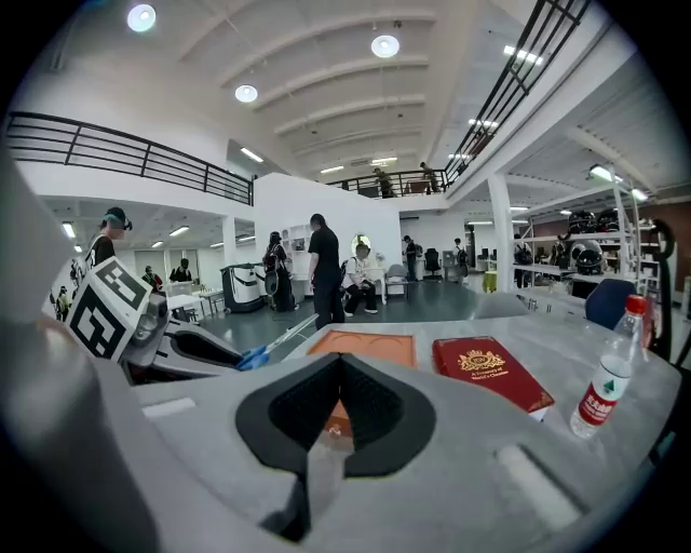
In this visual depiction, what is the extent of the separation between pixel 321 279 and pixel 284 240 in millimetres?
2645

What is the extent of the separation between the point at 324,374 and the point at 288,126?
675.1 cm

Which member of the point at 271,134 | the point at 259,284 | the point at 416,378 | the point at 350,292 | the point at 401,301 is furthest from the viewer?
the point at 271,134

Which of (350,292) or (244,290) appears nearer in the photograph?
(350,292)

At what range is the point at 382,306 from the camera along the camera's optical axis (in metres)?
3.04

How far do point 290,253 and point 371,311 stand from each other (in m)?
2.37

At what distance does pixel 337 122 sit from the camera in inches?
163.38

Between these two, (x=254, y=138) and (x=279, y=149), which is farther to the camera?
(x=279, y=149)

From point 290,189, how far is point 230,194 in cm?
182.6

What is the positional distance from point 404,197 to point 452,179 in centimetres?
155.1

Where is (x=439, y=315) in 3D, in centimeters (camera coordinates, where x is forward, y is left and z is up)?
(228.2, -150.7, -64.8)

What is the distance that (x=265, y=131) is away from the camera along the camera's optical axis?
4177 mm

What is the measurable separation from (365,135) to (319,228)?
5128mm

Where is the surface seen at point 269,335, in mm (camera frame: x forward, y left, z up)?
(2188, 1071, -893)

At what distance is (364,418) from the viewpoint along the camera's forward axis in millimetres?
73

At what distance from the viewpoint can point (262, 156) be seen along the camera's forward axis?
4420 mm

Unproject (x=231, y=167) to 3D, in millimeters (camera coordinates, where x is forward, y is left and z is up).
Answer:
(3932, 3422, 3272)

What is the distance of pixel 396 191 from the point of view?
469.2 cm

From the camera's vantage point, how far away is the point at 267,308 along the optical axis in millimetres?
3466

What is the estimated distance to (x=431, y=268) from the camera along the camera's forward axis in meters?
4.96

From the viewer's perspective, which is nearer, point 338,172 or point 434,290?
point 434,290

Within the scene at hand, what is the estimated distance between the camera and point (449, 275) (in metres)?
4.72

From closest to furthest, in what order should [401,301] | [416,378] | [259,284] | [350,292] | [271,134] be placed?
[416,378], [350,292], [401,301], [259,284], [271,134]
